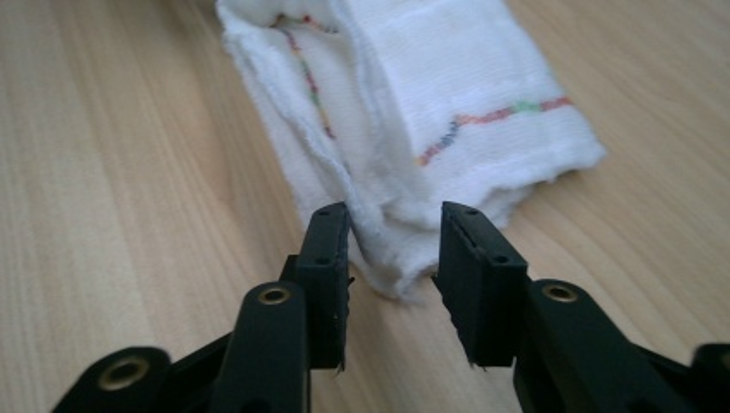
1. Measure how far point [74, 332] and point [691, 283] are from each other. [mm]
around 229 millimeters
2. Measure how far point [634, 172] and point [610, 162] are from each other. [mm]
around 12 millimeters
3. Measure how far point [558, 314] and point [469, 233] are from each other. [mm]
around 26 millimeters
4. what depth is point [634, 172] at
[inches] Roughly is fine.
around 7 inches
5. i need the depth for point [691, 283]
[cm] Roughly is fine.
around 15 centimeters
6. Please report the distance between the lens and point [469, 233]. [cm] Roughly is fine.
around 8 centimeters
